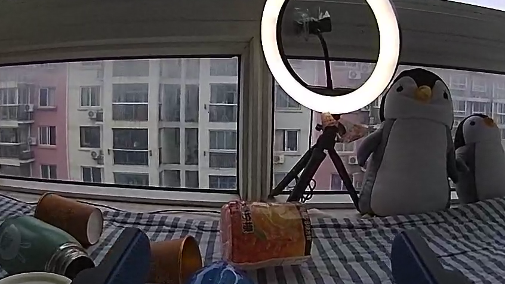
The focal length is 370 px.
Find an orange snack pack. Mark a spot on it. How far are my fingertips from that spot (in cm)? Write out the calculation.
Where the fingertips would meet: at (271, 236), depth ≈ 12.9 cm
Orange snack pack: at (268, 233), depth ≈ 40.3 cm
Forward = object depth − fingertip depth = 40.3 − 12.9 = 27.4 cm
Right of the fingertips ≈ -0.1 cm
Down from the fingertips ≈ 7.4 cm
Total distance = √(forward² + right² + down²) = √(27.4² + (-0.1)² + 7.4²) = 28.4 cm
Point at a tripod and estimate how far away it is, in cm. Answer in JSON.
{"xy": [330, 36], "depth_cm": 67.0}
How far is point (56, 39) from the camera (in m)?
0.683
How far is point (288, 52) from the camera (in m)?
0.670
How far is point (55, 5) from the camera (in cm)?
67.7
